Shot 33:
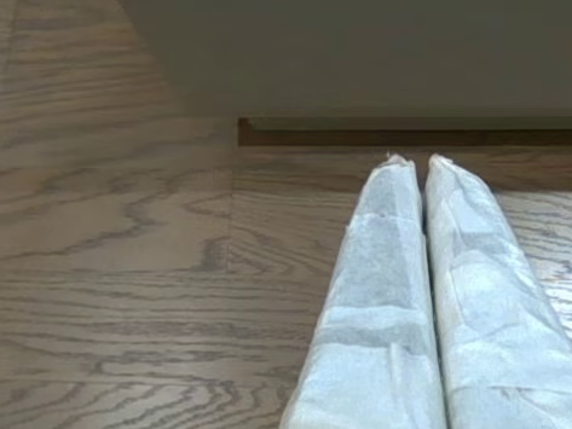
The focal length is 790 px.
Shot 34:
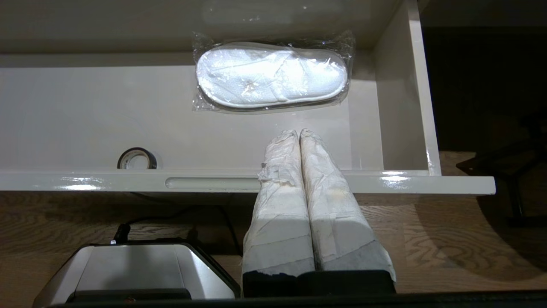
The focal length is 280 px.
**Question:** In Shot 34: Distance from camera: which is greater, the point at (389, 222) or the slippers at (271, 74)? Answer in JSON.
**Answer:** {"estimate": "point at (389, 222)"}

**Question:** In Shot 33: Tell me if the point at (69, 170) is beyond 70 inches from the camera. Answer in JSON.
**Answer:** {"estimate": false}

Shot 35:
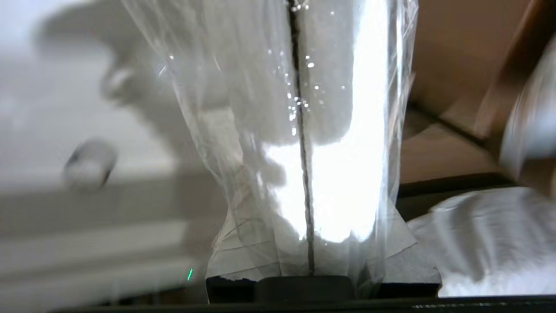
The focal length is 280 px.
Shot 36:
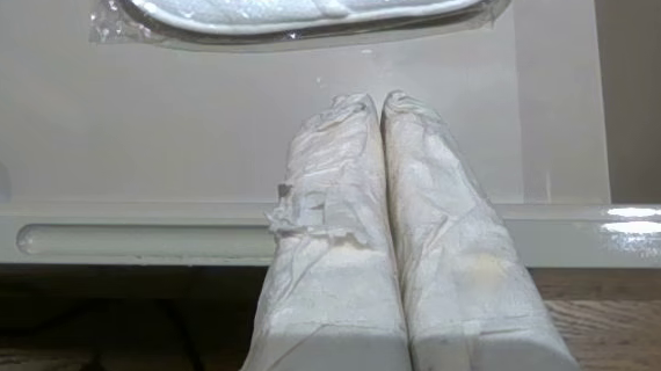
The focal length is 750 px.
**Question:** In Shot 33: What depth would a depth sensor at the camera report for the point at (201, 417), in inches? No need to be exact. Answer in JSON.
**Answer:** {"estimate_in": 35}

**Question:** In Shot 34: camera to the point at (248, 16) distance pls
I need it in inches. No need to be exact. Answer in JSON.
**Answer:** {"estimate_in": 18}

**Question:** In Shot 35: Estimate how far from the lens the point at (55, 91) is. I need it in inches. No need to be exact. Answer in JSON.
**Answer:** {"estimate_in": 16}

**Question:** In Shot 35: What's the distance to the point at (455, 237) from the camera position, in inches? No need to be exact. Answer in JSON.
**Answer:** {"estimate_in": 35}

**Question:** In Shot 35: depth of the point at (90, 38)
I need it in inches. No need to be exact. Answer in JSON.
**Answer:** {"estimate_in": 15}

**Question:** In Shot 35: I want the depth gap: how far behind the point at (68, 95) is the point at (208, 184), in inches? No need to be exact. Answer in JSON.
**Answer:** {"estimate_in": 5}

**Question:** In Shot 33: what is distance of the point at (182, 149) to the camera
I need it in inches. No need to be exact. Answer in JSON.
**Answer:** {"estimate_in": 39}

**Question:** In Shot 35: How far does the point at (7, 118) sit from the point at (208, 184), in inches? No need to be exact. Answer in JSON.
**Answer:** {"estimate_in": 12}

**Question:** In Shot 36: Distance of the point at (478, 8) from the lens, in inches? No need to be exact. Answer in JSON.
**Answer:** {"estimate_in": 20}

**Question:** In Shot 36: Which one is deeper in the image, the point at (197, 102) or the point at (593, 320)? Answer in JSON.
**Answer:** {"estimate": "point at (593, 320)"}

